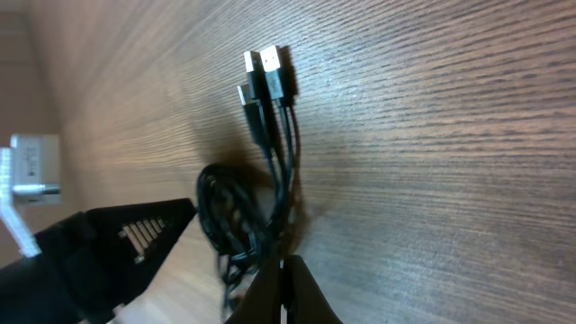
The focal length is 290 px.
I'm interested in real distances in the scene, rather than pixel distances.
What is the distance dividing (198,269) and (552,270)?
30.7 cm

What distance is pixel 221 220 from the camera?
0.235 metres

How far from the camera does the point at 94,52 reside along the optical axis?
398 millimetres

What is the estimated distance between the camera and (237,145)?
0.725 ft

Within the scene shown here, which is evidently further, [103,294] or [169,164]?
[169,164]

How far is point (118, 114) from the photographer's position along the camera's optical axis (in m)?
0.387

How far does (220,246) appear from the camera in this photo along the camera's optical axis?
0.775 ft

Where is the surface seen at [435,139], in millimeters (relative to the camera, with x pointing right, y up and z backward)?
(64, 9, -124)

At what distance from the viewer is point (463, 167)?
11.9 cm

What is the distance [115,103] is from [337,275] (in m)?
0.359

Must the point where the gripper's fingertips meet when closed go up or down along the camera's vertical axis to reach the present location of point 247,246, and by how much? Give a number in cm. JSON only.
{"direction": "down", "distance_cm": 2.9}

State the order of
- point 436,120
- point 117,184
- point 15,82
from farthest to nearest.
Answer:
point 15,82
point 117,184
point 436,120

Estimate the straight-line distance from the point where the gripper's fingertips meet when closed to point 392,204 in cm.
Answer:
7.4

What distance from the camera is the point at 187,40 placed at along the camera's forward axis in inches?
9.21

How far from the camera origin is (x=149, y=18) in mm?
269

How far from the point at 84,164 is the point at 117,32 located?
0.389 meters

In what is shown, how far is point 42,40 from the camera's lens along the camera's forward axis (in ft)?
1.967

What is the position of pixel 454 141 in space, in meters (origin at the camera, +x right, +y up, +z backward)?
(0.069, 0.008, -0.119)

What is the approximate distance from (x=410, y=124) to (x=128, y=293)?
0.659 ft

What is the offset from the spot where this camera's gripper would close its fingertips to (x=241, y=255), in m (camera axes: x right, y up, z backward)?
(-0.033, -0.037, -0.127)

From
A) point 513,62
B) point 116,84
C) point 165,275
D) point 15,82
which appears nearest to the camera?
point 513,62

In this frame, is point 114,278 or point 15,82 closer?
point 114,278

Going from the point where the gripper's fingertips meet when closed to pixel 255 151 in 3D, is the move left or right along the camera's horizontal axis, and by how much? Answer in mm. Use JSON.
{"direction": "left", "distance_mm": 21}

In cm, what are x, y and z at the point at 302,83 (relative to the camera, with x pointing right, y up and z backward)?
(1.0, 4.4, -16.6)

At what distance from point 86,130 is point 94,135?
0.153 ft

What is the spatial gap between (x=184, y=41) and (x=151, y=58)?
0.066m

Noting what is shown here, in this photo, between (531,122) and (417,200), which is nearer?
(531,122)
